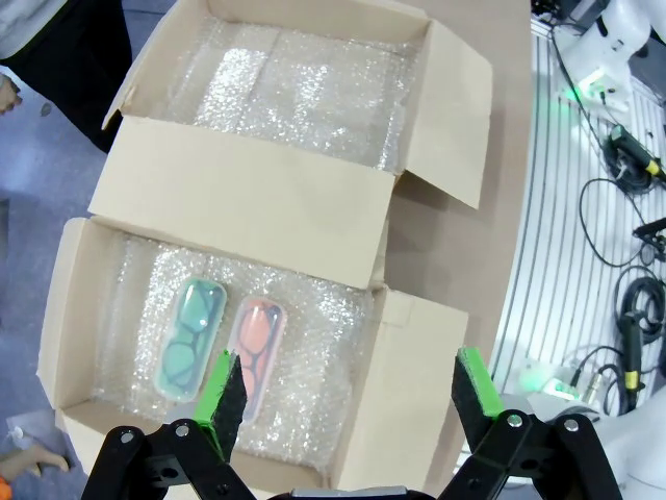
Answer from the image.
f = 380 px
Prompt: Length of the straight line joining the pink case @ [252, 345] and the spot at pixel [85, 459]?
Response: approx. 27.9 centimetres

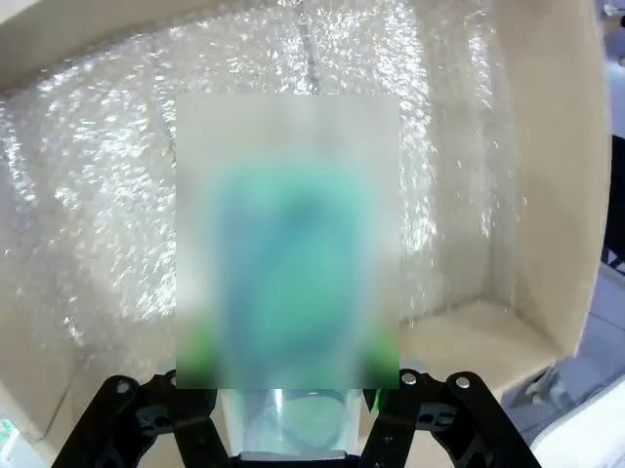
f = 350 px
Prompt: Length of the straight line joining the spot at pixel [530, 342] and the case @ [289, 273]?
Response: approx. 20.2 centimetres

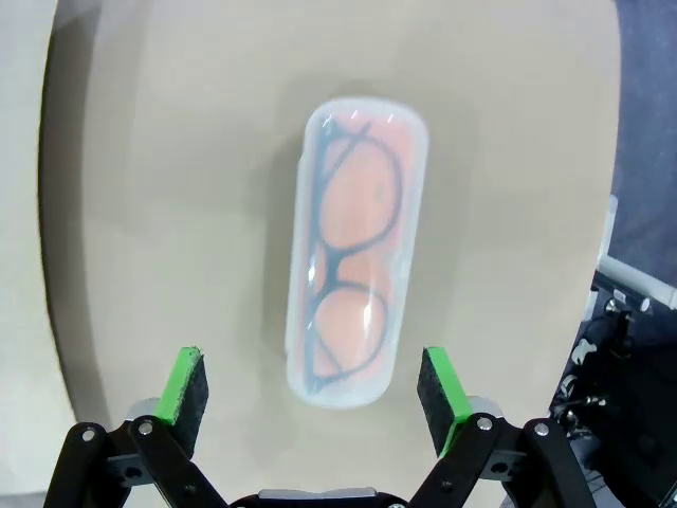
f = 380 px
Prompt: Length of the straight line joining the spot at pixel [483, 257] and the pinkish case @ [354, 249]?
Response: approx. 8.9 centimetres

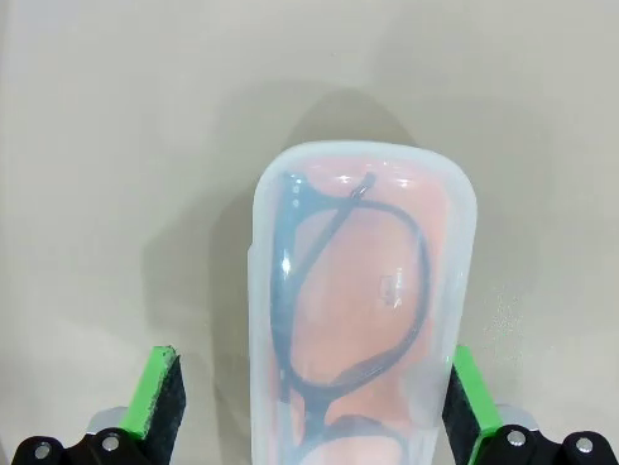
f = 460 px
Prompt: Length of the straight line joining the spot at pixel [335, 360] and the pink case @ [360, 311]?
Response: approx. 1.7 centimetres

